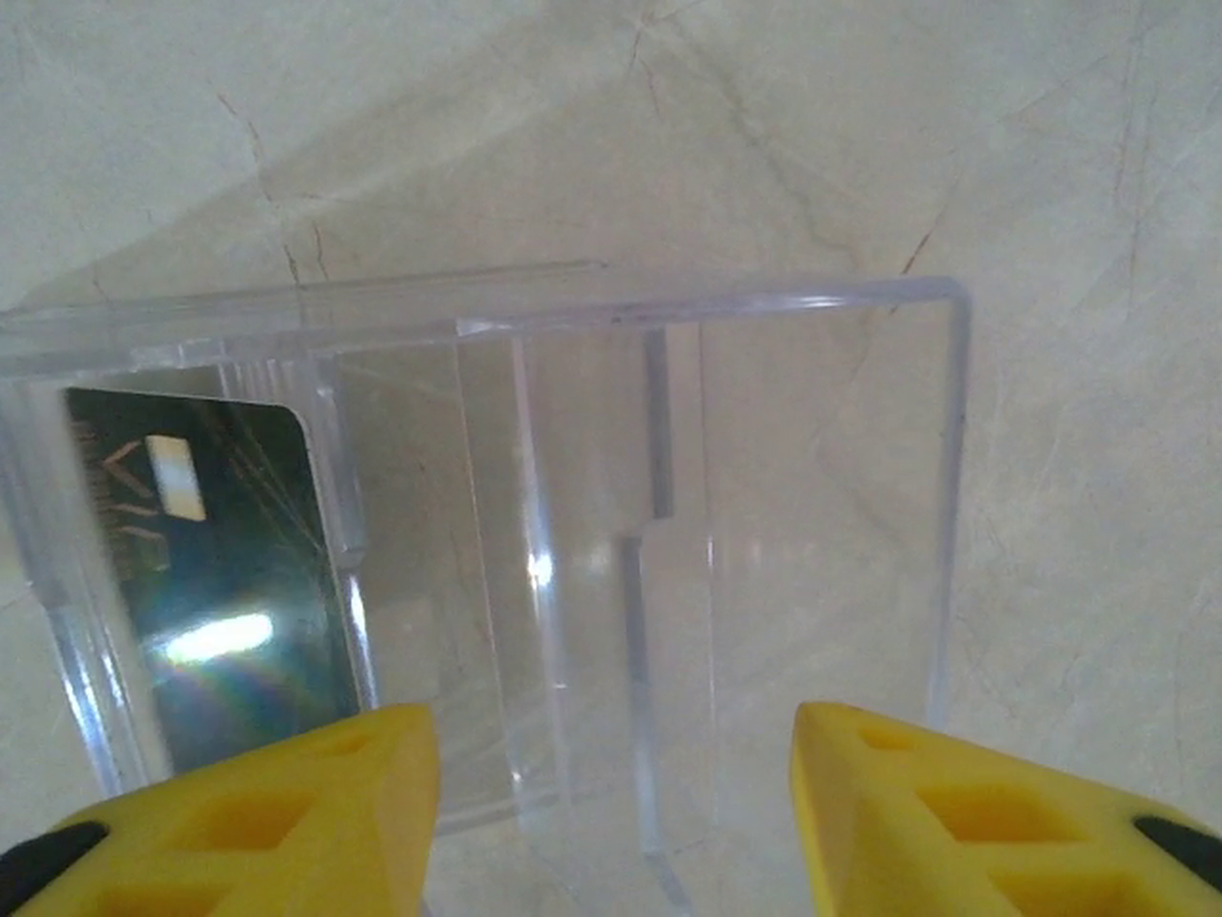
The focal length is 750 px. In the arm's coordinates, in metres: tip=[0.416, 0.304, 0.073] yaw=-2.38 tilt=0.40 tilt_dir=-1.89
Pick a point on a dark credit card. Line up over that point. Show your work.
Dark credit card: pixel (201, 482)
Going straight down, the gripper lands at: (513, 575)
Error right in the image ≈ -0.048 m
Error up in the image ≈ 0.026 m
Image right, in the arm's axes = (cos(yaw), sin(yaw)) = (cos(-2.38), sin(-2.38)) = (-0.724, -0.690)
Image up, in the arm's axes = (-sin(yaw), cos(yaw)) = (0.690, -0.724)
Move = error right × image right + error up × image up = -0.048 × (-0.724, -0.690) + 0.026 × (0.690, -0.724) = (0.053, 0.014) m
Target = tip + move = (0.416, 0.304) + (0.053, 0.014) = (0.469, 0.318) m
Length of the move = √(0.053² + 0.014²) = 0.055 m
Lined up before the move (within 0.02 m)? 0.055 ≥ 0.02, so no
